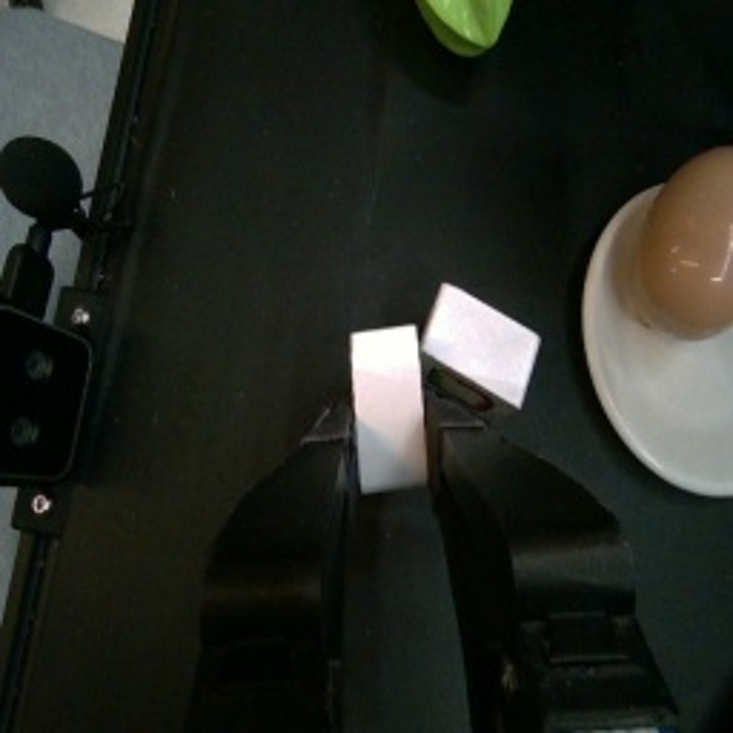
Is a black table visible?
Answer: Yes
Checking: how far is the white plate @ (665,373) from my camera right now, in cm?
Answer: The depth is 20.3 cm.
